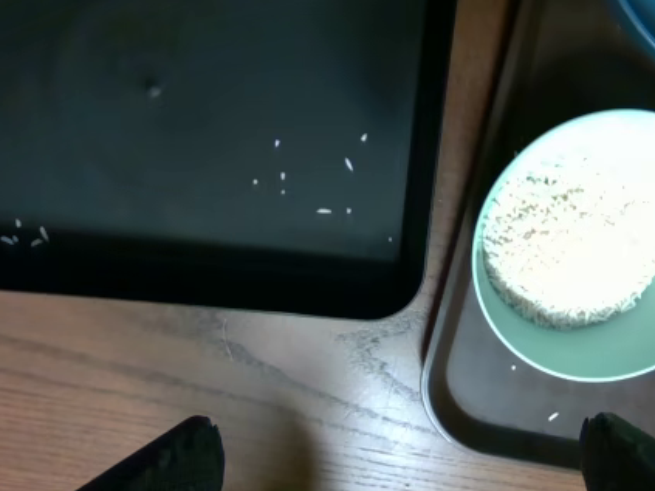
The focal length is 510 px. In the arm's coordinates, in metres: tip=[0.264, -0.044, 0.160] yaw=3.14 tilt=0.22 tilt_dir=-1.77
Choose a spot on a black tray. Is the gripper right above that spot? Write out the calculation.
Black tray: at (102, 101)
Going straight down, the gripper lands at: (381, 251)
Error right in the image ≈ -0.132 m
Error up in the image ≈ 0.073 m
Image right, in the arm's axes = (cos(yaw), sin(yaw)) = (cos(3.14), sin(3.14)) = (-1.000, 0.002)
Image up, in the arm's axes = (-sin(yaw), cos(yaw)) = (-0.002, -1.000)
Move = error right × image right + error up × image up = -0.132 × (-1.000, 0.002) + 0.073 × (-0.002, -1.000) = (0.132, -0.073) m
Goal = tip + move = (0.264, -0.044) + (0.132, -0.073) = (0.396, -0.117) m
Distance to move = √(0.132² + (-0.073)²) = 0.151 m
Lined up (within 0.02 m)? 0.151 ≥ 0.02, so no
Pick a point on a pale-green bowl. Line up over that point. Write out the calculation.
Pale-green bowl: at (607, 350)
Going straight down, the gripper lands at: (381, 251)
Error right in the image ≈ 0.110 m
Error up in the image ≈ -0.044 m
Image right, in the arm's axes = (cos(yaw), sin(yaw)) = (cos(3.14), sin(3.14)) = (-1.000, 0.002)
Image up, in the arm's axes = (-sin(yaw), cos(yaw)) = (-0.002, -1.000)
Move = error right × image right + error up × image up = 0.110 × (-1.000, 0.002) + (-0.044) × (-0.002, -1.000) = (-0.110, 0.044) m
Goal = tip + move = (0.264, -0.044) + (-0.110, 0.044) = (0.154, 0.000) m
Distance to move = √((-0.110)² + 0.044²) = 0.118 m
Lined up already (within 0.02 m)? 0.118 ≥ 0.02, so no
